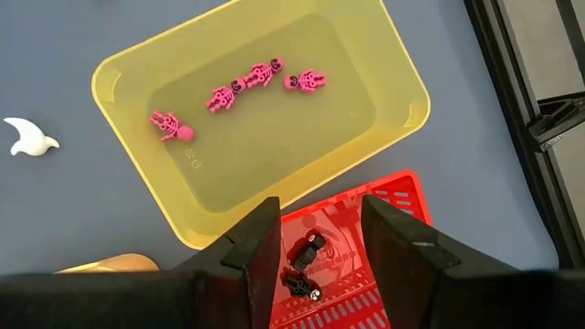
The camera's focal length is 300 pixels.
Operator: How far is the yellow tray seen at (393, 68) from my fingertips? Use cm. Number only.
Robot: 15.0
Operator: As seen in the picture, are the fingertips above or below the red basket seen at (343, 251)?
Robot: above
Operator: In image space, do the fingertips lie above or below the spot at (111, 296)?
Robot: above
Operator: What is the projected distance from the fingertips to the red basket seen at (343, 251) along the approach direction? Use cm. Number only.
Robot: 12.0
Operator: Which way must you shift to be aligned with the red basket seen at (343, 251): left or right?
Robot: right
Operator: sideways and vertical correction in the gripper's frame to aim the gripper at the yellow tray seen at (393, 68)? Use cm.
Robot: 6.3 to the right / 4.5 up
